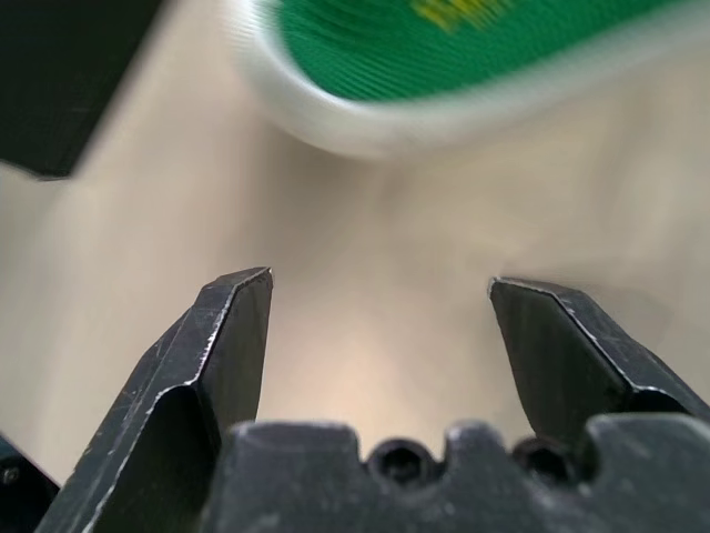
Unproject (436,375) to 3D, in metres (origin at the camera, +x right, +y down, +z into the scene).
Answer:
(0.020, 0.026, 0.103)

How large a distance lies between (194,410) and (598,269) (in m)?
0.082

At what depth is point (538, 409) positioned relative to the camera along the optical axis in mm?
85

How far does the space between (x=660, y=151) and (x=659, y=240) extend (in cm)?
1.9

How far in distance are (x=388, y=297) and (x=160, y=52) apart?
147mm

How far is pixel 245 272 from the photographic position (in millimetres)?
102

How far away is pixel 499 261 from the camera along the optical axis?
4.01 inches

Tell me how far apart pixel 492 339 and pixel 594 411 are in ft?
0.110

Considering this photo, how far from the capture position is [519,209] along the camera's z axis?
0.333 feet

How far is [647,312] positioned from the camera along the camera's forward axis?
0.085m

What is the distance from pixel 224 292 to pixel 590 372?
0.061 m

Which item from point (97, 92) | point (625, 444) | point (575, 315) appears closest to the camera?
point (625, 444)

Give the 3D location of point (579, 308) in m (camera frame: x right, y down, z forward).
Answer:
(0.041, 0.007, 0.077)

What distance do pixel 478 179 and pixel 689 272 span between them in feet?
0.153

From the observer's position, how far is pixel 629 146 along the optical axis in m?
0.093

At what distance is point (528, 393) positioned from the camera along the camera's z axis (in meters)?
0.092

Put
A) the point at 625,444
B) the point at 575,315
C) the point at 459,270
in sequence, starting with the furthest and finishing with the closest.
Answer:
the point at 459,270, the point at 575,315, the point at 625,444

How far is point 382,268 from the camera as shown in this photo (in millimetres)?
115

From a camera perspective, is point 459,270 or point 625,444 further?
point 459,270

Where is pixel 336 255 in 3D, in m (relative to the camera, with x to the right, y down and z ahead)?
(-0.004, -0.003, 0.121)

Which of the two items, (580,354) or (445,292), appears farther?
(445,292)

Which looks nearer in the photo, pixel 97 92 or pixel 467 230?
pixel 467 230

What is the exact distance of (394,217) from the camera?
11.6cm
